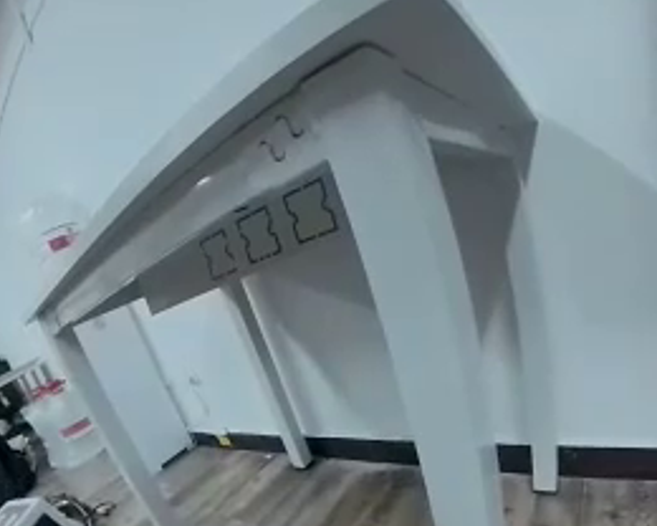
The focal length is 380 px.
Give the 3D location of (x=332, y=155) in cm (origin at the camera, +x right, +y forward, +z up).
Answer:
(0.3, 24.8, 6.8)

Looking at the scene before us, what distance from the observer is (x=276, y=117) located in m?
0.267

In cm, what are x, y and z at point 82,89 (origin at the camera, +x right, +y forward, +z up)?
(-94.8, 139.4, 76.0)

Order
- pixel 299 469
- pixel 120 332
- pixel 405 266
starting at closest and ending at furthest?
pixel 405 266 → pixel 299 469 → pixel 120 332

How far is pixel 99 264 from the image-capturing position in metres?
0.458

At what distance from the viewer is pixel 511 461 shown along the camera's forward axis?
0.782 meters

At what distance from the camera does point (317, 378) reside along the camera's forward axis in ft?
3.528

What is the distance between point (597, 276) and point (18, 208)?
2.881 meters

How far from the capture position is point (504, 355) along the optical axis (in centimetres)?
76.8

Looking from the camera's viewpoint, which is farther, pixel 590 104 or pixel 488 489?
pixel 590 104

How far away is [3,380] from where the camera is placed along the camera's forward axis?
2585 mm

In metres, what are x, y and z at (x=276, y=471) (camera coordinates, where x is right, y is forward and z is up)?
(-0.173, 1.137, -0.696)

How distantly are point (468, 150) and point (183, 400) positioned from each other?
5.120 feet

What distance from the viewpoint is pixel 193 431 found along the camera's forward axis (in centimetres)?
157.0

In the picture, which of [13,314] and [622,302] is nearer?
[622,302]

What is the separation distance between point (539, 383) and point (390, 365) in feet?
1.211

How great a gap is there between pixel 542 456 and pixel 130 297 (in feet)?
3.231

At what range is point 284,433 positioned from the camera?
43.54 inches

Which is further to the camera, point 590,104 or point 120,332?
point 120,332

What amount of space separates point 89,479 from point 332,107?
2.218 meters

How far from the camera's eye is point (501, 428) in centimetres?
79.2

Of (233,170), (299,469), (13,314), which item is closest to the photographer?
(233,170)

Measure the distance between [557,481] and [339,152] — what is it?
839 mm
